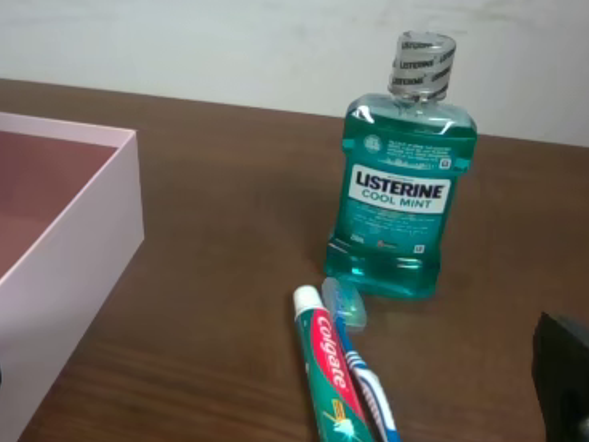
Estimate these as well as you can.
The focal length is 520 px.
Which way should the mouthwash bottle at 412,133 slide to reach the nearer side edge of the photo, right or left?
right

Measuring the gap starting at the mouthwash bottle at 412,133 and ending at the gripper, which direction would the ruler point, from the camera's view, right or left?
left

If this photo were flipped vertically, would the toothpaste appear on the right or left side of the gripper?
right

